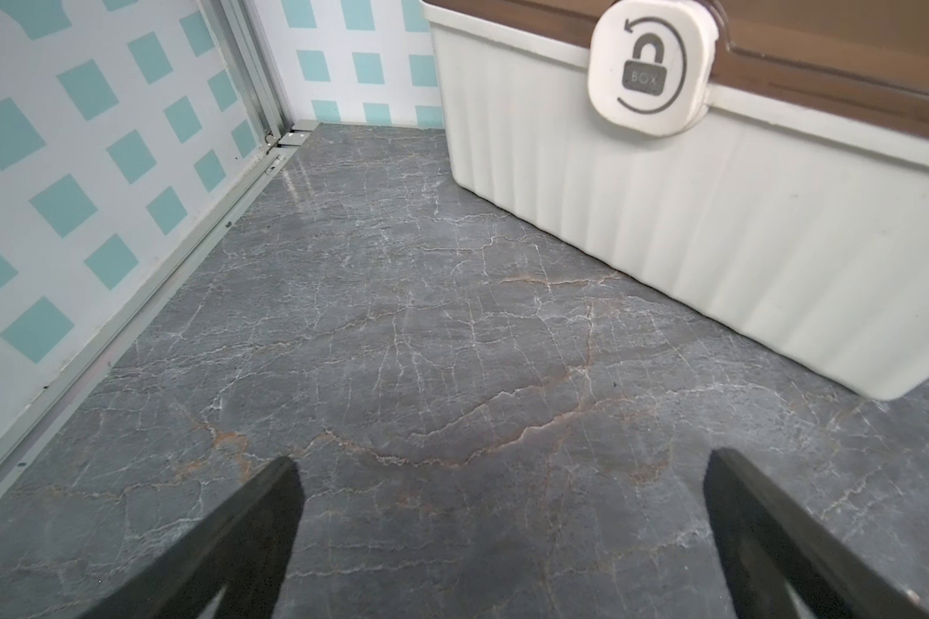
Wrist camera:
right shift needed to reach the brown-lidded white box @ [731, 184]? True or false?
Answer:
true
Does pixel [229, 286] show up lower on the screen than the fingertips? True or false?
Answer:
false
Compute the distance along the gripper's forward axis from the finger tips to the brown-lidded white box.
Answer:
about 11.3cm
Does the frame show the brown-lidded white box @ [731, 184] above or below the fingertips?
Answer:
above
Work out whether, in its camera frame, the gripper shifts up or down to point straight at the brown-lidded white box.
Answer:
up
